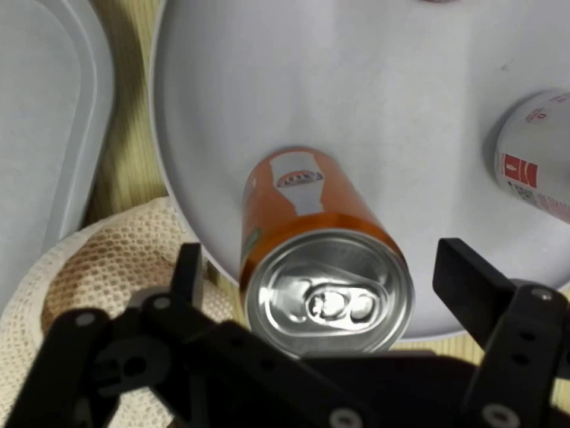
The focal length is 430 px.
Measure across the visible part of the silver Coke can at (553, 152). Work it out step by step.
True span ≈ 5.8 cm
Opposite edges: (553, 93), (553, 216)
Span in the image = 216 - 93 = 123 px
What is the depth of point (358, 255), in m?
0.135
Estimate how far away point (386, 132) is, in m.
0.224
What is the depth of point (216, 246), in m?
0.233
